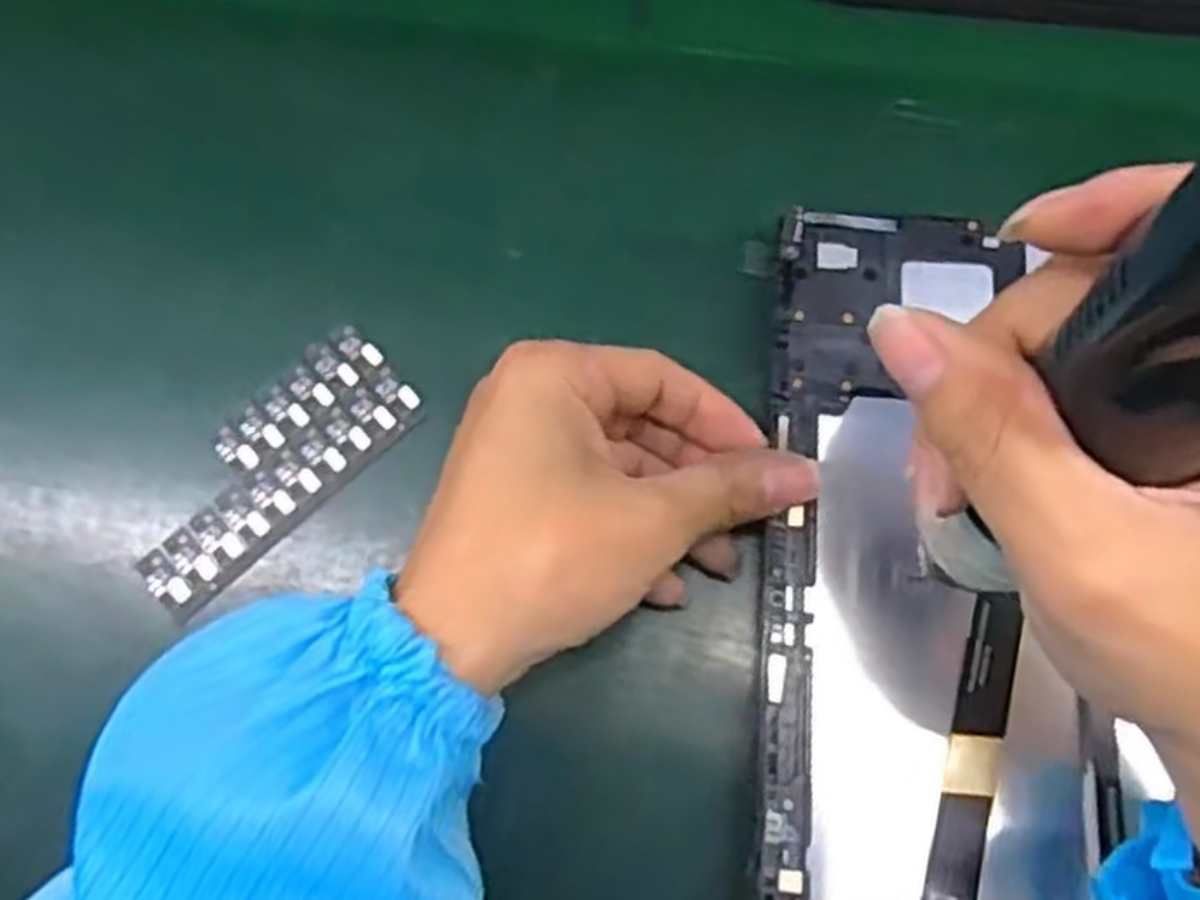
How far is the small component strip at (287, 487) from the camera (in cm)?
34.9
